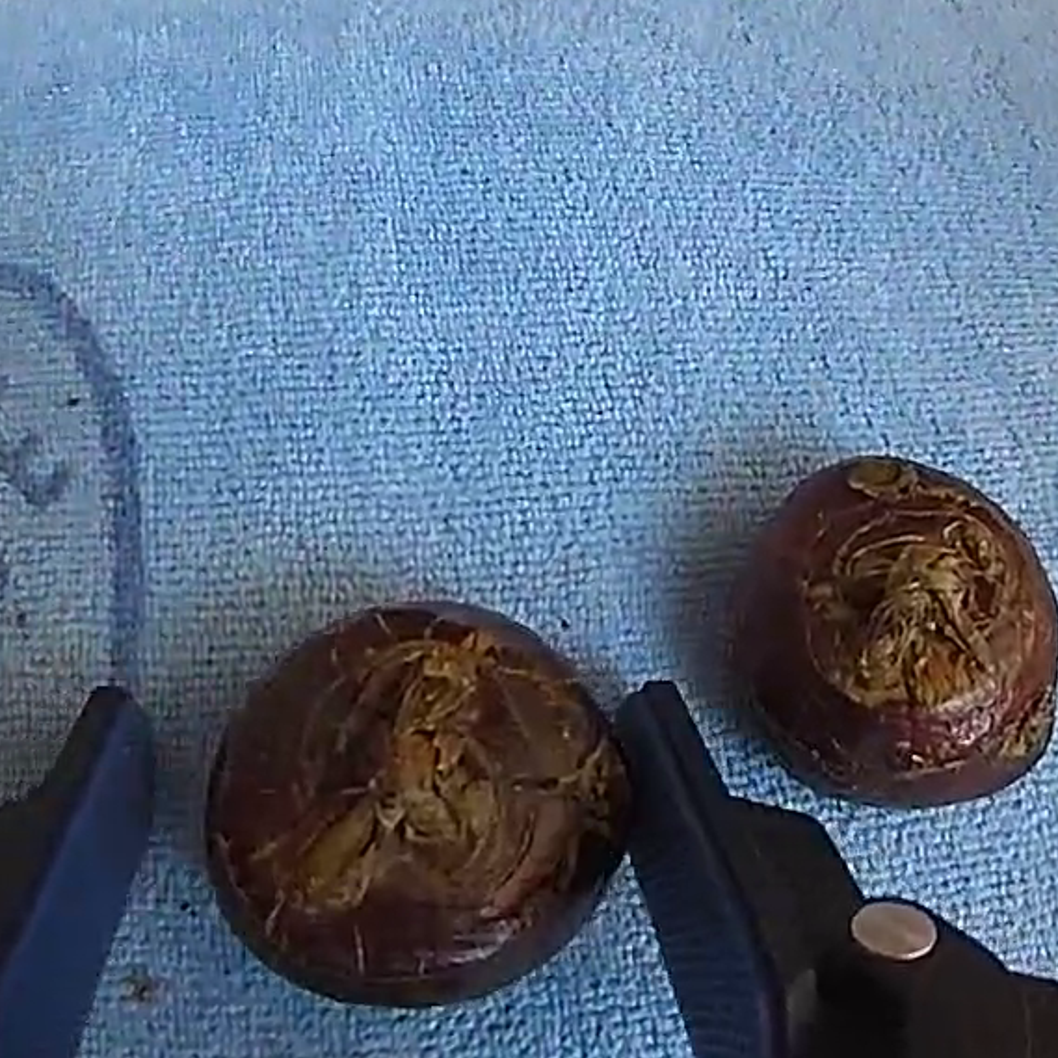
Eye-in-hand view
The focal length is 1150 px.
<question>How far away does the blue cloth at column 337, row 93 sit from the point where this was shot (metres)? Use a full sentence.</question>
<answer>The depth of the blue cloth at column 337, row 93 is 0.17m.</answer>
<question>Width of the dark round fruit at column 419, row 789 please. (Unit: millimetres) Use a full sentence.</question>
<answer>In reality, the dark round fruit at column 419, row 789 is 41mm wide.</answer>
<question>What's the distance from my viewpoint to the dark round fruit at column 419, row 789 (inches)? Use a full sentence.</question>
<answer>From the viewpoint of this photo, the dark round fruit at column 419, row 789 is 4in away.</answer>
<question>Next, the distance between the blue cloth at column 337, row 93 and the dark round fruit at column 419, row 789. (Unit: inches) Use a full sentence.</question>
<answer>Going straight from the blue cloth at column 337, row 93 to the dark round fruit at column 419, row 789 covers 4in.</answer>
